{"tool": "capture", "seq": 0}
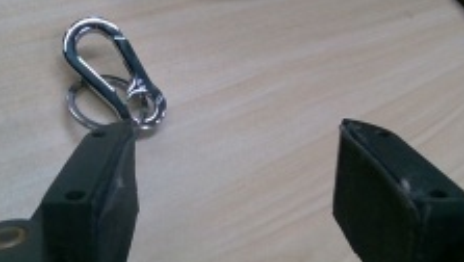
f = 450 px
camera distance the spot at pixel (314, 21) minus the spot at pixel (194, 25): 38 mm.
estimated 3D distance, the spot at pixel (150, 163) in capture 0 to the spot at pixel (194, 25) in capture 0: 74 mm.
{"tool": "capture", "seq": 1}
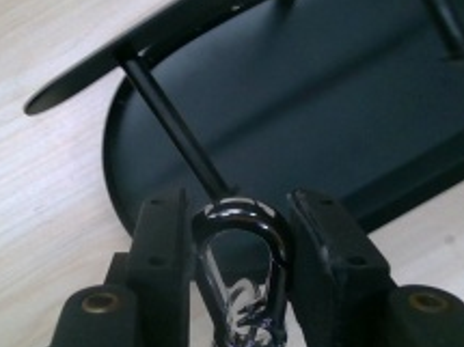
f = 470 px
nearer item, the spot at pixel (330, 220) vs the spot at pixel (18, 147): The spot at pixel (330, 220).
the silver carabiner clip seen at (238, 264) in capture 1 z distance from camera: 281 mm.
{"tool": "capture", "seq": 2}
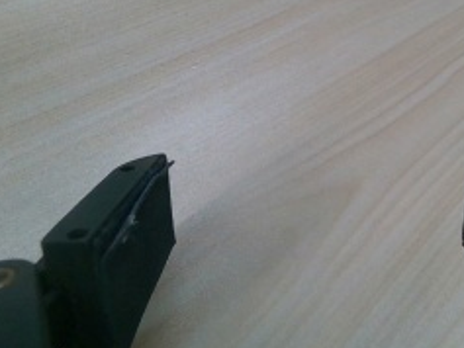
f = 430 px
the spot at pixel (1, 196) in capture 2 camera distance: 127 mm.
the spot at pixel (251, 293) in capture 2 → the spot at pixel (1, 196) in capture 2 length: 77 mm.
